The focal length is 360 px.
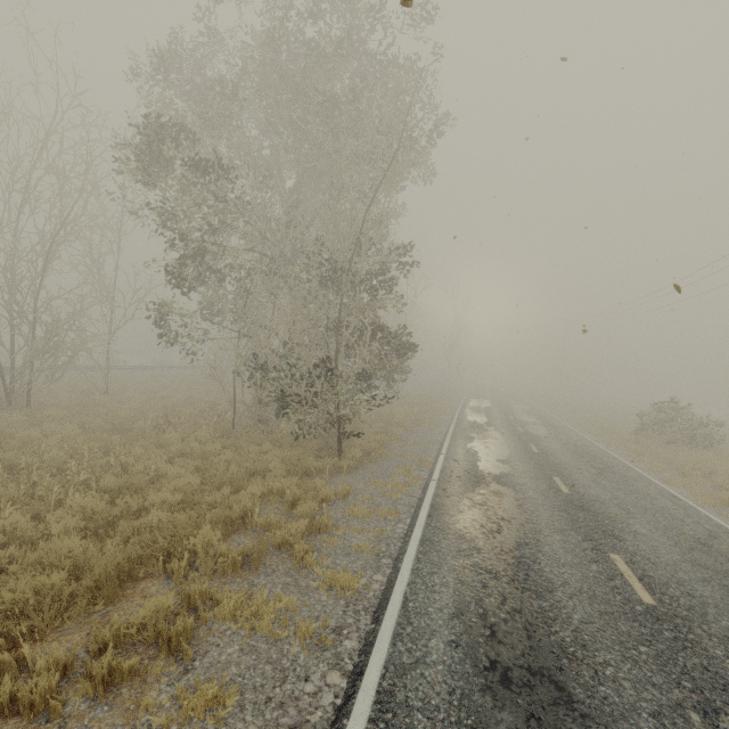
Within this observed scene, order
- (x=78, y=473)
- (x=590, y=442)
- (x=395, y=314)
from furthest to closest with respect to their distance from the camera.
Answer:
(x=395, y=314) → (x=590, y=442) → (x=78, y=473)

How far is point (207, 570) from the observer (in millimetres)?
5711

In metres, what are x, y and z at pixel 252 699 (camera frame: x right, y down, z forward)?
(-1.15, 3.44, 3.74)

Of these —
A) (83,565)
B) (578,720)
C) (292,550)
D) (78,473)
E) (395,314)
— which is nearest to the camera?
(578,720)

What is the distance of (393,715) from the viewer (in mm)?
3521

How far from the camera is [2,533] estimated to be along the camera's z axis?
6141mm

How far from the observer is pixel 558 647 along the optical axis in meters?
4.47

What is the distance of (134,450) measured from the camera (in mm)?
10414

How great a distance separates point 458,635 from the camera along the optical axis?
181 inches

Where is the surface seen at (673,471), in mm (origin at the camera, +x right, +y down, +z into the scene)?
(12853, 4426, 15148)

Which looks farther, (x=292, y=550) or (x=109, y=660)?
(x=292, y=550)

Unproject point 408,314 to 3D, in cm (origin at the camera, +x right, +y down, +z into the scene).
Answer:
(349, -394, 2897)

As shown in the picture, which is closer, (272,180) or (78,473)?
(78,473)

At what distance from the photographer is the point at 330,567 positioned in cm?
616

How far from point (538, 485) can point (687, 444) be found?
52.5 ft

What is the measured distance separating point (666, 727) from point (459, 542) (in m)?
3.62

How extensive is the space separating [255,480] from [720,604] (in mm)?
9480

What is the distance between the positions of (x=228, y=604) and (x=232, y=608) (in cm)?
11

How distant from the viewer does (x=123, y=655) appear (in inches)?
163

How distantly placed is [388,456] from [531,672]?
919 cm

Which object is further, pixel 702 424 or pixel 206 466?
pixel 702 424

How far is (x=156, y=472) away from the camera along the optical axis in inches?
376
